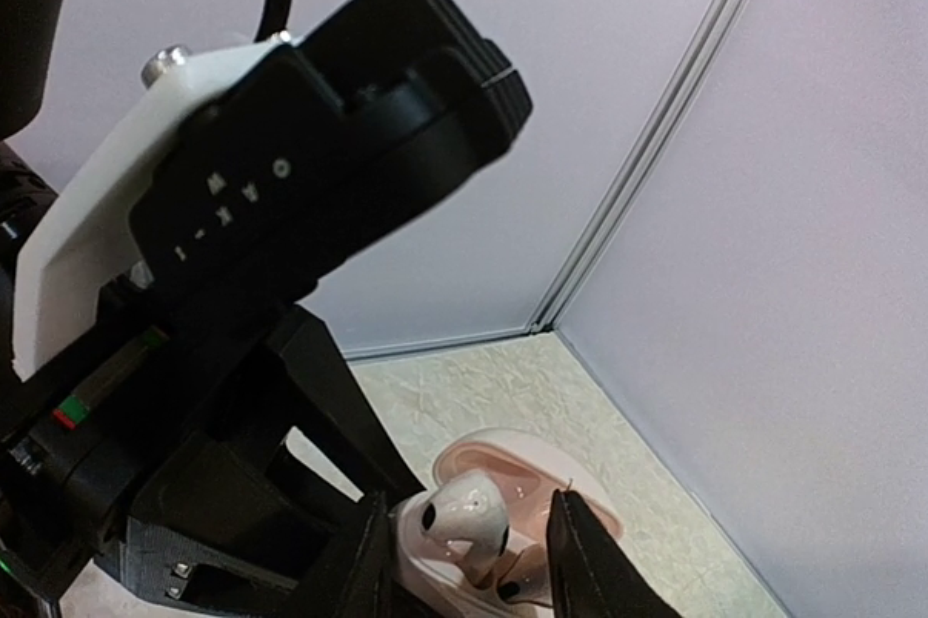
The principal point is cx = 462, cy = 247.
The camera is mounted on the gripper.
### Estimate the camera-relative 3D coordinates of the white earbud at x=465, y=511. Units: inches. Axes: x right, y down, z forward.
(0.0, 2.0, 3.7)

